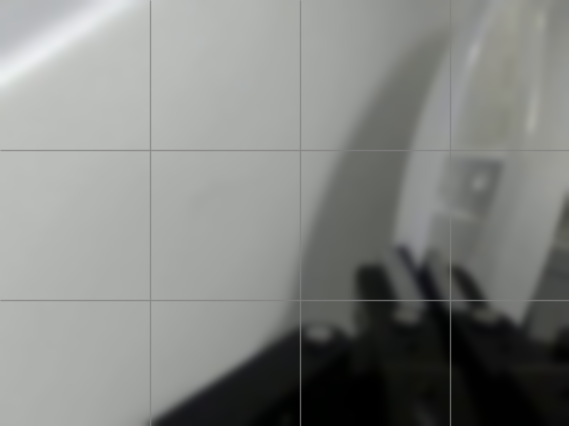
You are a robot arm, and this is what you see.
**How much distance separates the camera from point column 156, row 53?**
Approximately 13.4 cm.

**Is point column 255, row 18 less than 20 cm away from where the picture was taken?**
yes

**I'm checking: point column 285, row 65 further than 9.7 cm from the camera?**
yes

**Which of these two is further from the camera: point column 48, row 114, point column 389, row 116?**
Point column 389, row 116 lies farther out.

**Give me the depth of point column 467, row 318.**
Close to 12.9 cm.

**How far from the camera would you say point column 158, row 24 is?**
It's about 13.2 cm away.

